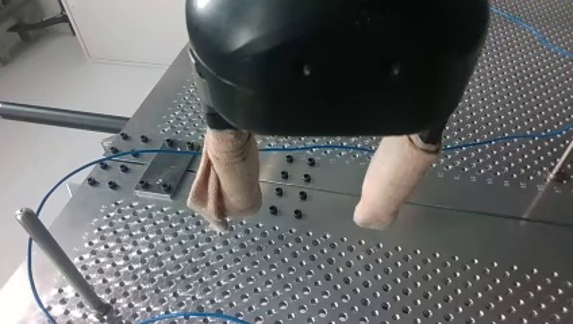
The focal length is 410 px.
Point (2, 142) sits 168.3 centimeters from the camera.
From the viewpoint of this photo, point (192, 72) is 70.4 centimeters away.
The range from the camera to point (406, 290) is 42.3 centimeters.
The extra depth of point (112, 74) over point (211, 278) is 144.4 centimeters.
